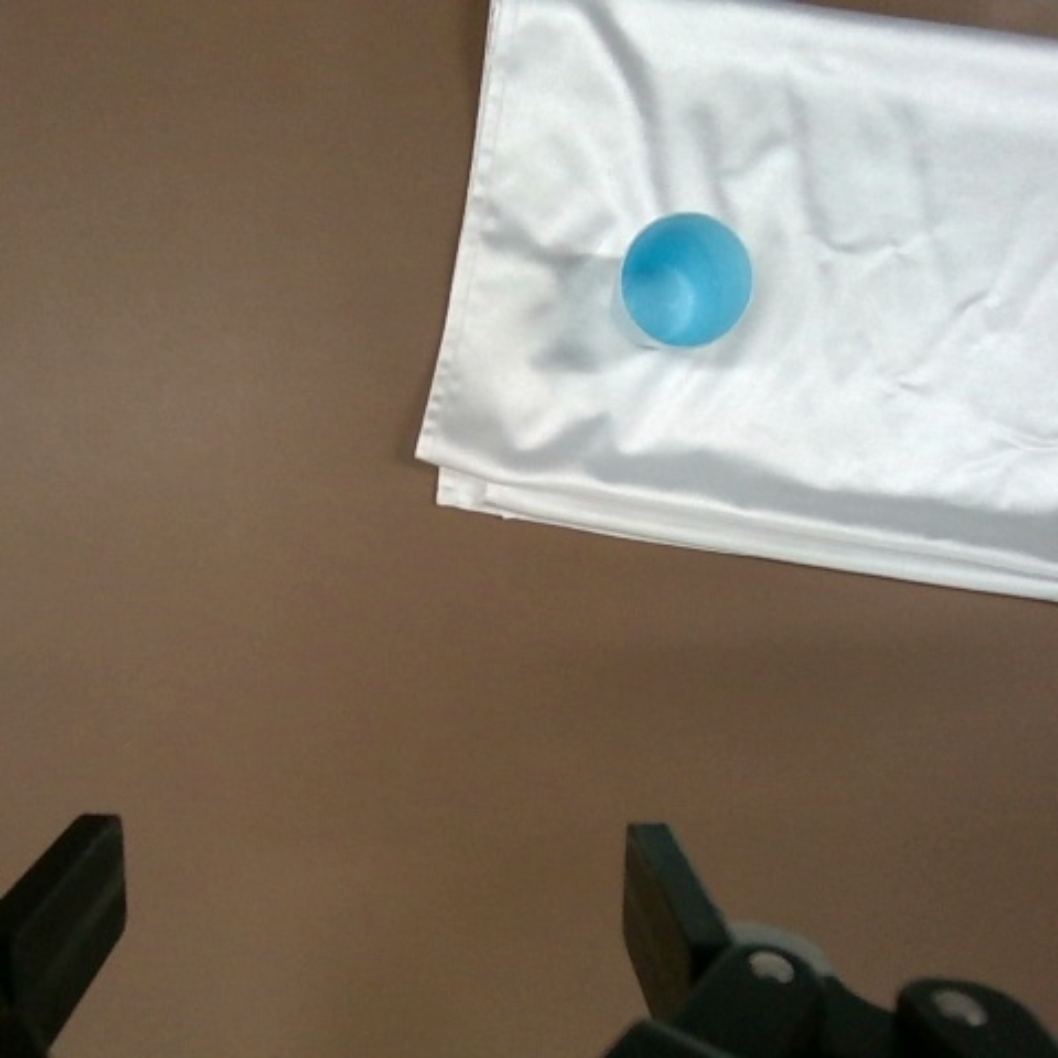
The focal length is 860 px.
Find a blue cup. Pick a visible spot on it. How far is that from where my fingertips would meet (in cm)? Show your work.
Where the fingertips would meet: at (376, 861), depth ≈ 16.4 cm
Blue cup: at (684, 276), depth ≈ 51.8 cm
Forward = object depth - fingertip depth = 51.8 - 16.4 = 35.4 cm
Right of the fingertips ≈ 16.5 cm
Down from the fingertips ≈ -22.1 cm
Straight-line distance = sqrt(forward^2 + right^2 + down^2) = sqrt(35.4^2 + 16.5^2 + (-22.1)^2) = 44.9 cm
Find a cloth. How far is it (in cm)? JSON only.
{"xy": [911, 413], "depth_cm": 56.4}
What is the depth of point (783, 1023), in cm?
9.5
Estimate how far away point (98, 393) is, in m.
0.578
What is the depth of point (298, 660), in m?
0.591
